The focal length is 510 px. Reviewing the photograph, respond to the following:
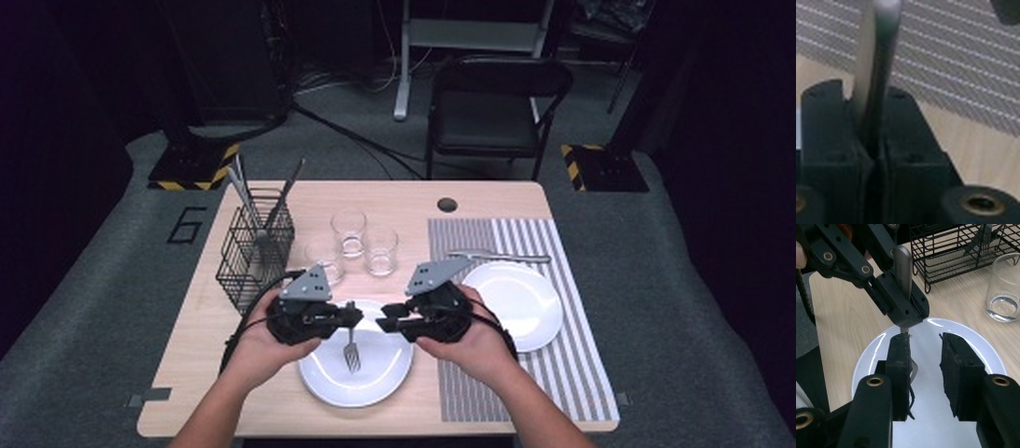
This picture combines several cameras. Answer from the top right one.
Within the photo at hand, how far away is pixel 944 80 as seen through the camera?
32.7 centimetres

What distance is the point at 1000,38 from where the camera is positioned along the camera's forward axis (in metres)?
0.354

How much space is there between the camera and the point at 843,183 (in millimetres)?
80

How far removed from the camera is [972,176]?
0.295 meters

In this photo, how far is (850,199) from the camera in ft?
0.265

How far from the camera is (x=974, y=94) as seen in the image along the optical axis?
12.81 inches

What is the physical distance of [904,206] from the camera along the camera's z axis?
79 mm
